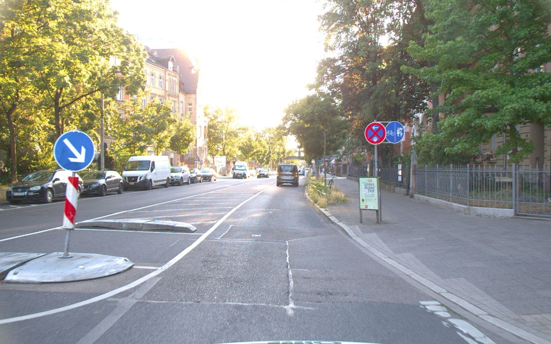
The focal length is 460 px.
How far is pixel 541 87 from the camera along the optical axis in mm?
14924

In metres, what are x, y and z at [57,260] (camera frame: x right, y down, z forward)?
(-3.40, 1.33, 7.08)

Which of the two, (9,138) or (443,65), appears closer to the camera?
(443,65)

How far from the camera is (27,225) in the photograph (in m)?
13.5

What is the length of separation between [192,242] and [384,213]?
7529mm

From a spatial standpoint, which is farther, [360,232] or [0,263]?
[360,232]

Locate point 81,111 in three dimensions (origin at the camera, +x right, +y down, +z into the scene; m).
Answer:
(-14.84, -4.11, 34.57)

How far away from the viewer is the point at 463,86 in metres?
16.1

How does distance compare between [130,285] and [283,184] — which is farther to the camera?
[283,184]

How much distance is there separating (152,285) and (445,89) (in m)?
13.7

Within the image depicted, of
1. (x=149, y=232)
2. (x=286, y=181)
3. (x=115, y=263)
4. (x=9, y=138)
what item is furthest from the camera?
(x=286, y=181)

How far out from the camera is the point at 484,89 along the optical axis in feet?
53.3

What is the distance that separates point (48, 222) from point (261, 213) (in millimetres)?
7050

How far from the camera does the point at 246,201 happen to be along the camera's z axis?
73.6 feet

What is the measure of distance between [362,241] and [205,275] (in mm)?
5029

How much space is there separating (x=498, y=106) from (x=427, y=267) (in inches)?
349

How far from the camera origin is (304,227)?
13.5 metres

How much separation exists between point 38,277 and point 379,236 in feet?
25.1

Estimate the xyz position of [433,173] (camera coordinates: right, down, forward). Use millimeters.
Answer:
(5945, 154, 17943)

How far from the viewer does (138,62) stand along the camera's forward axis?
2729 cm

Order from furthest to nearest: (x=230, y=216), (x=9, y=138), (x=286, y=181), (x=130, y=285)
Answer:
1. (x=286, y=181)
2. (x=9, y=138)
3. (x=230, y=216)
4. (x=130, y=285)

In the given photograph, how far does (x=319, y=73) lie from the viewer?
2954 centimetres

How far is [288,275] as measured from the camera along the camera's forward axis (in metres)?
7.23
